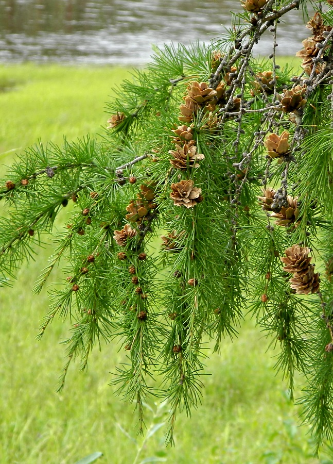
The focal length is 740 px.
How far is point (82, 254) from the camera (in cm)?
66.4
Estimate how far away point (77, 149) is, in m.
0.733
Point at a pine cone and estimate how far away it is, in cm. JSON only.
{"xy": [185, 157], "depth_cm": 55.7}
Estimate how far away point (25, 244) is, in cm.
70.8
